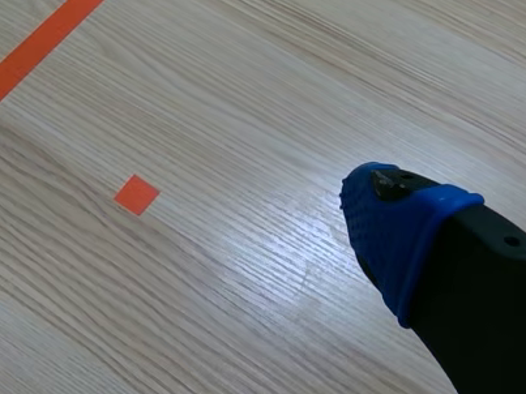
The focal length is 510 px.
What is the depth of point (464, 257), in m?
0.08
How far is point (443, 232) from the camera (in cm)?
8.5
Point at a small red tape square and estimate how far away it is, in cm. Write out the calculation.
Pixel: (137, 193)
Opposite edges: (126, 209), (146, 181)
Span in pixels = sqrt((146 - 126)^2 + (209 - 181)^2) = 34 px
Actual span: about 2.0 cm
Depth = focal length * actual span / span in pixels = 510 * 2.0 / 34 = 30.0 cm
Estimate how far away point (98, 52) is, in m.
0.34
